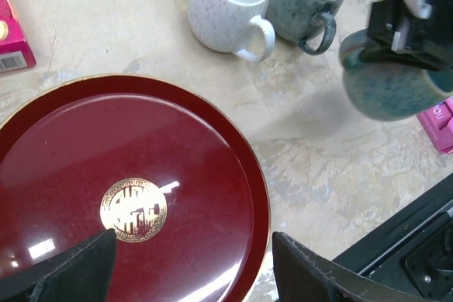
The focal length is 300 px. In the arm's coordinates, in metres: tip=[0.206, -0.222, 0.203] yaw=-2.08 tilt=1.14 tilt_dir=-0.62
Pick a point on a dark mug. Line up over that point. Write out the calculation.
Dark mug: pixel (296, 19)
Where the gripper would land: (157, 259)
Gap right in the picture ≈ 0.162 m
Gap up in the picture ≈ 0.306 m
Picture right, in the arm's axes = (cos(yaw), sin(yaw)) = (cos(-2.08), sin(-2.08)) = (-0.487, -0.873)
Picture up, in the arm's axes = (-sin(yaw), cos(yaw)) = (0.873, -0.487)
Move = gap right · picture right + gap up · picture up = 0.162 · (-0.487, -0.873) + 0.306 · (0.873, -0.487) = (0.188, -0.290) m
New position = tip + move = (0.206, -0.222) + (0.188, -0.290) = (0.394, -0.512) m
Length of the move = √(0.188² + (-0.290)²) = 0.346 m
Lined up before the move (within 0.02 m)? 0.346 ≥ 0.02, so no
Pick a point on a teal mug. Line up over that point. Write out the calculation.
Teal mug: pixel (388, 91)
Where the gripper would land: (157, 259)
Gap right in the picture ≈ 0.215 m
Gap up in the picture ≈ 0.163 m
Picture right, in the arm's axes = (cos(yaw), sin(yaw)) = (cos(-2.08), sin(-2.08)) = (-0.487, -0.873)
Picture up, in the arm's axes = (-sin(yaw), cos(yaw)) = (0.873, -0.487)
Move = gap right · picture right + gap up · picture up = 0.215 · (-0.487, -0.873) + 0.163 · (0.873, -0.487) = (0.038, -0.267) m
New position = tip + move = (0.206, -0.222) + (0.038, -0.267) = (0.244, -0.489) m
Length of the move = √(0.038² + (-0.267)²) = 0.270 m
Lined up before the move (within 0.02 m)? 0.270 ≥ 0.02, so no
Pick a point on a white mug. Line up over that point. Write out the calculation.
White mug: pixel (224, 25)
Where the gripper would land: (157, 259)
Gap right in the picture ≈ 0.059 m
Gap up in the picture ≈ 0.263 m
Picture right, in the arm's axes = (cos(yaw), sin(yaw)) = (cos(-2.08), sin(-2.08)) = (-0.487, -0.873)
Picture up, in the arm's axes = (-sin(yaw), cos(yaw)) = (0.873, -0.487)
Move = gap right · picture right + gap up · picture up = 0.059 · (-0.487, -0.873) + 0.263 · (0.873, -0.487) = (0.201, -0.180) m
New position = tip + move = (0.206, -0.222) + (0.201, -0.180) = (0.407, -0.402) m
Length of the move = √(0.201² + (-0.180)²) = 0.270 m
Lined up before the move (within 0.02 m)? 0.270 ≥ 0.02, so no
